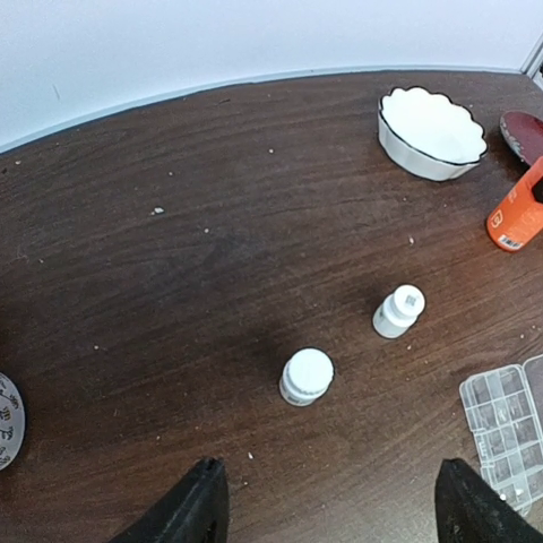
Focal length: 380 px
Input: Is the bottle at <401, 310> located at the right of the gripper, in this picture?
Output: Yes
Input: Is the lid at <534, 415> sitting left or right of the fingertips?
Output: right
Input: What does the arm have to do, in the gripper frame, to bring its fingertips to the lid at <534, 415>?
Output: Right by 0.188 metres / down by 0.151 metres / forward by 0.166 metres
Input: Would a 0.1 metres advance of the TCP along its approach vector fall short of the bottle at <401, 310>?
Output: Yes
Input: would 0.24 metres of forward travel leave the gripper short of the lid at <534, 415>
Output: No
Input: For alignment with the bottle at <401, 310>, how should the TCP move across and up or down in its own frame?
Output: Right by 0.051 metres / down by 0.048 metres
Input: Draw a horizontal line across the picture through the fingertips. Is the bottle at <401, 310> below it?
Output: No
